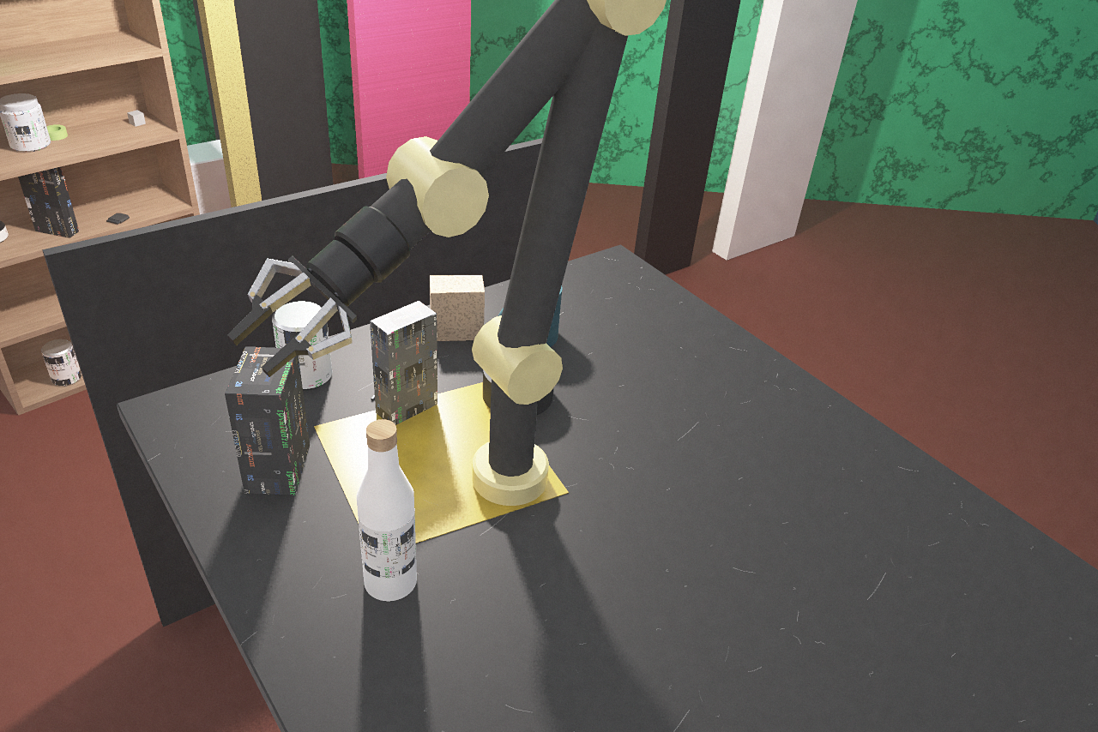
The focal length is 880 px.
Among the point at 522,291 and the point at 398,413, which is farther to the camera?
the point at 398,413

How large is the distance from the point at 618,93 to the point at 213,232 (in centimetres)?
232.3

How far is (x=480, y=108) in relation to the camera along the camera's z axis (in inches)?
33.40

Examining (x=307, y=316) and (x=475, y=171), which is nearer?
(x=475, y=171)

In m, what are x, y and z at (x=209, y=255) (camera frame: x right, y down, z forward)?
(-0.559, -0.182, 1.449)

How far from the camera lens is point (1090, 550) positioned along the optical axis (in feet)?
7.159

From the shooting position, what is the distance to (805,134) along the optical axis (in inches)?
121.79

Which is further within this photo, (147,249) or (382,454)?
(147,249)

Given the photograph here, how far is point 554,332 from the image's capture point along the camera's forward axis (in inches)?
54.67

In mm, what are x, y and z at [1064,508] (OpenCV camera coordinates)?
(1347, 373, 2296)

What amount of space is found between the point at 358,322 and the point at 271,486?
25.82 inches

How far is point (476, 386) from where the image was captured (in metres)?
1.305

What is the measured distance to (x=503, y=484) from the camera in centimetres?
109.7

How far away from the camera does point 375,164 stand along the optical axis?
233.1 centimetres

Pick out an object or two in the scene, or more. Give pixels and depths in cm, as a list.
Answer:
- box (457, 306): 135.5 cm

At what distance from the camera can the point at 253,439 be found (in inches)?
41.31

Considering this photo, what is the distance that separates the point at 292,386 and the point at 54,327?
153.4cm

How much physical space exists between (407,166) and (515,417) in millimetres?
329
